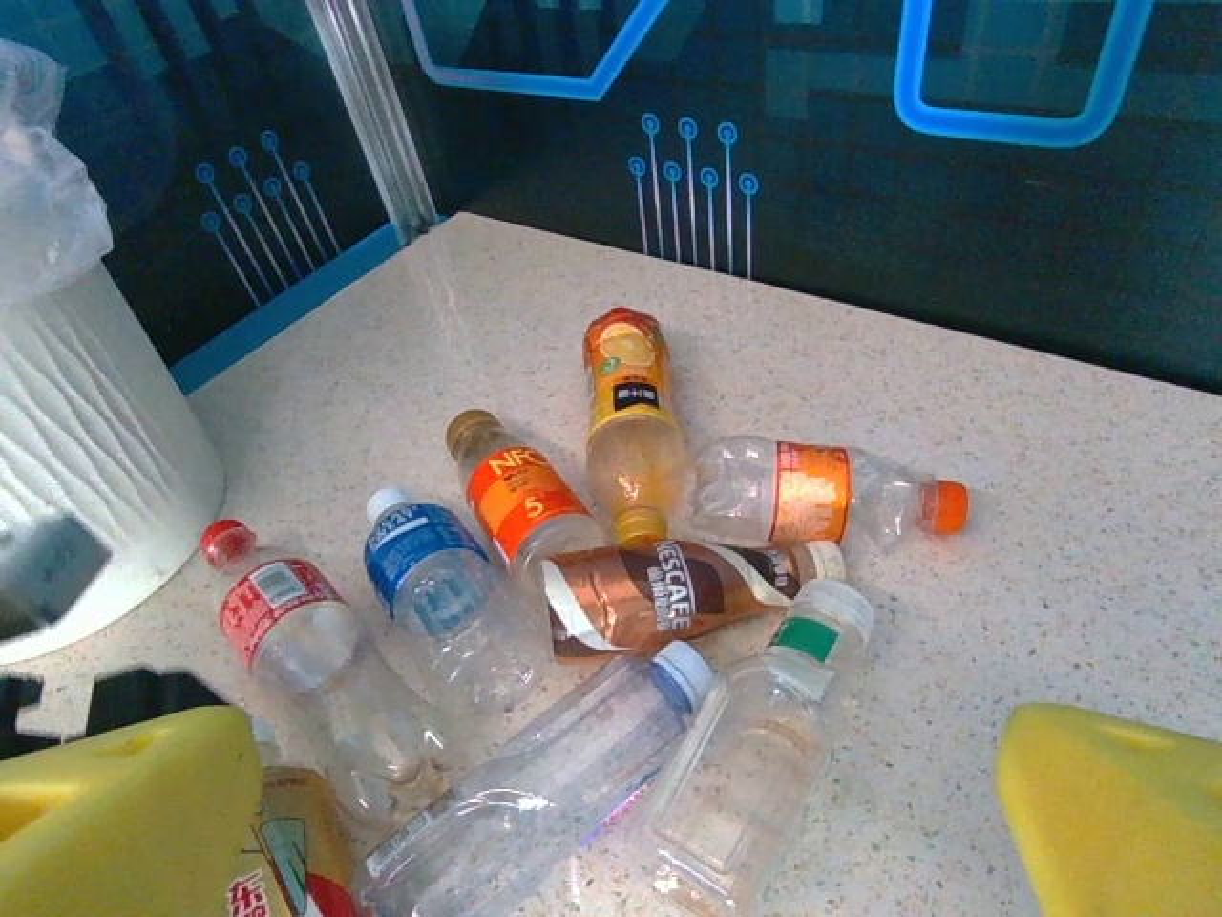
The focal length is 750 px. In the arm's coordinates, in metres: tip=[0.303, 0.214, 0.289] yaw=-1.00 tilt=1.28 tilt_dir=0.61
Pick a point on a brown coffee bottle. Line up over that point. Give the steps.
Brown coffee bottle: at (659, 583)
Where the gripper would land: below the picture
Error right in the picture ≈ -0.010 m
Error up in the picture ≈ 0.191 m
Picture right, in the arm's axes = (cos(yaw), sin(yaw)) = (cos(-1.00), sin(-1.00)) = (0.540, -0.841)
Picture up, in the arm's axes = (-sin(yaw), cos(yaw)) = (0.841, 0.540)
Move = error right × picture right + error up × picture up = -0.010 × (0.540, -0.841) + 0.191 × (0.841, 0.540) = (0.155, 0.112) m
Target = tip + move = (0.303, 0.214) + (0.155, 0.112) = (0.458, 0.326) m
Distance to move = √(0.155² + 0.112²) = 0.191 m
Lined up before the move (within 0.02 m)? 0.191 ≥ 0.02, so no
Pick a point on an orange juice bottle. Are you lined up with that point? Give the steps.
Orange juice bottle: at (629, 392)
Where the gripper would land: below the picture
Error right in the picture ≈ -0.023 m
Error up in the picture ≈ 0.338 m
Picture right, in the arm's axes = (cos(yaw), sin(yaw)) = (cos(-1.00), sin(-1.00)) = (0.540, -0.841)
Picture up, in the arm's axes = (-sin(yaw), cos(yaw)) = (0.841, 0.540)
Move = error right × picture right + error up × picture up = -0.023 × (0.540, -0.841) + 0.338 × (0.841, 0.540) = (0.272, 0.202) m
Target = tip + move = (0.303, 0.214) + (0.272, 0.202) = (0.575, 0.416) m
Distance to move = √(0.272² + 0.202²) = 0.339 m
Lined up (within 0.02 m)? 0.339 ≥ 0.02, so no
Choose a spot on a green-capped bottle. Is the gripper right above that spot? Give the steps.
Green-capped bottle: at (764, 734)
Where the gripper would land: below the picture
Error right in the picture ≈ 0.032 m
Error up in the picture ≈ 0.117 m
Picture right, in the arm's axes = (cos(yaw), sin(yaw)) = (cos(-1.00), sin(-1.00)) = (0.540, -0.841)
Picture up, in the arm's axes = (-sin(yaw), cos(yaw)) = (0.841, 0.540)
Move = error right × picture right + error up × picture up = 0.032 × (0.540, -0.841) + 0.117 × (0.841, 0.540) = (0.116, 0.036) m
Target = tip + move = (0.303, 0.214) + (0.116, 0.036) = (0.419, 0.250) m
Distance to move = √(0.116² + 0.036²) = 0.121 m
Lined up (within 0.02 m)? 0.121 ≥ 0.02, so no
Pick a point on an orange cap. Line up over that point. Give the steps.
Orange cap: at (946, 507)
Where the gripper would land: below the picture
Error right in the picture ≈ 0.152 m
Error up in the picture ≈ 0.247 m
Picture right, in the arm's axes = (cos(yaw), sin(yaw)) = (cos(-1.00), sin(-1.00)) = (0.540, -0.841)
Picture up, in the arm's axes = (-sin(yaw), cos(yaw)) = (0.841, 0.540)
Move = error right × picture right + error up × picture up = 0.152 × (0.540, -0.841) + 0.247 × (0.841, 0.540) = (0.290, 0.006) m
Target = tip + move = (0.303, 0.214) + (0.290, 0.006) = (0.593, 0.220) m
Distance to move = √(0.290² + 0.006²) = 0.290 m
Lined up before the move (within 0.02 m)? 0.290 ≥ 0.02, so no
